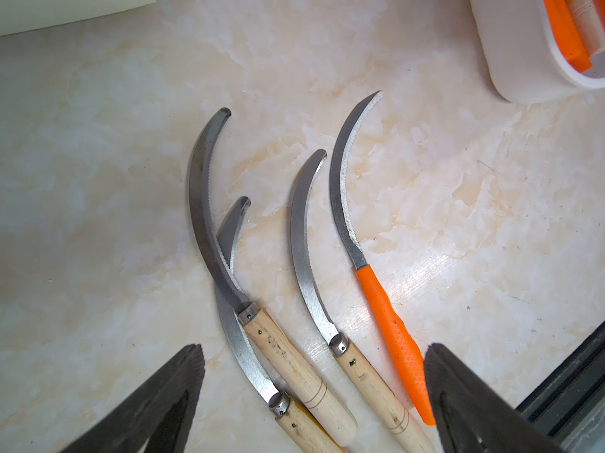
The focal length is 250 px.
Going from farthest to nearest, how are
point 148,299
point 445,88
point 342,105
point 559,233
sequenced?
point 559,233
point 445,88
point 342,105
point 148,299

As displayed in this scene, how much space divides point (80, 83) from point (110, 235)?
0.114m

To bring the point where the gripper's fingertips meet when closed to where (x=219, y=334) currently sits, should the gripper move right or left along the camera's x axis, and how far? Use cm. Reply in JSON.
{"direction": "left", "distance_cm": 7.2}

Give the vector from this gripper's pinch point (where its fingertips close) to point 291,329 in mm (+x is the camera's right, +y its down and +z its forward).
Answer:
(-12, 37, 130)

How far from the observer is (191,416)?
0.097 metres

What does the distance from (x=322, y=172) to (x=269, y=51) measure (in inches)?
4.45

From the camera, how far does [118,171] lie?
204mm

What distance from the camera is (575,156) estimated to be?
28.9cm

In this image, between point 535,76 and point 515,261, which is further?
point 515,261

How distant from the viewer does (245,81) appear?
0.222 m

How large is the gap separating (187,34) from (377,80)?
0.578 feet

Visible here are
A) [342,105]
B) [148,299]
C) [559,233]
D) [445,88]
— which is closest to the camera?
[148,299]

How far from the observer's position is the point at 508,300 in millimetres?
269

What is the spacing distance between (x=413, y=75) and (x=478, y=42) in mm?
92

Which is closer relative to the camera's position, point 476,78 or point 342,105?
point 342,105

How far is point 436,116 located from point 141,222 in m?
0.291

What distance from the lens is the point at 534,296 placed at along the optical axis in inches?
10.83

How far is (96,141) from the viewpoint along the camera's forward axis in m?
0.202

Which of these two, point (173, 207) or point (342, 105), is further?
point (342, 105)

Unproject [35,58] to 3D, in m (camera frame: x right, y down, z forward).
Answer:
(-0.202, -0.120, 0.195)

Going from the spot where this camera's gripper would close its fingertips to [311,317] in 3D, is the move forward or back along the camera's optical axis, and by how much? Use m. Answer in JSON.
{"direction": "forward", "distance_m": 0.133}

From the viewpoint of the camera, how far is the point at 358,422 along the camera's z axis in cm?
23.8

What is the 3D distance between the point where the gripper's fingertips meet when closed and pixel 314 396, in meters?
0.137

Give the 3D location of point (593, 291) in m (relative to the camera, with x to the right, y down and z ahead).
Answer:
(0.344, 0.072, 0.291)

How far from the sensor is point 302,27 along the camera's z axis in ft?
0.761

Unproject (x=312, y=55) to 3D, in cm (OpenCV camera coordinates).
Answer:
(1.0, -15.1, 23.3)

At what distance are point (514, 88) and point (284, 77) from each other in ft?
0.761
